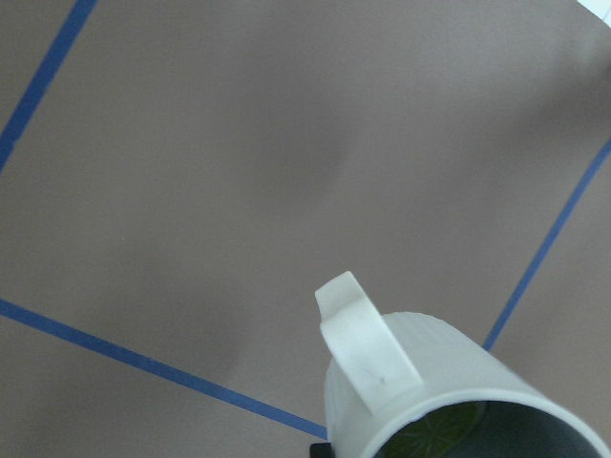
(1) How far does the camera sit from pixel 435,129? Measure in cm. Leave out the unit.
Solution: 34.1
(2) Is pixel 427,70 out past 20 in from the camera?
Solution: No.
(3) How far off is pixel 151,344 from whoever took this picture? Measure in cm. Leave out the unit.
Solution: 31.7
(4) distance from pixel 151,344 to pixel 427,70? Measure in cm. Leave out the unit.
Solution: 28.5
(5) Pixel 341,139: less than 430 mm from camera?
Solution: Yes.
